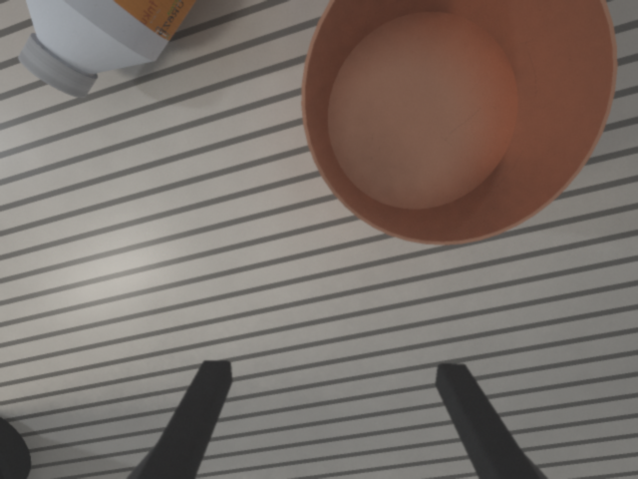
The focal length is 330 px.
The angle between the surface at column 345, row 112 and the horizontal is 0°.
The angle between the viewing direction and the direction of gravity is 14°.
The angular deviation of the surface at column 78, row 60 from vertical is 28°.
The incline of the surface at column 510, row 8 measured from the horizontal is 82°.
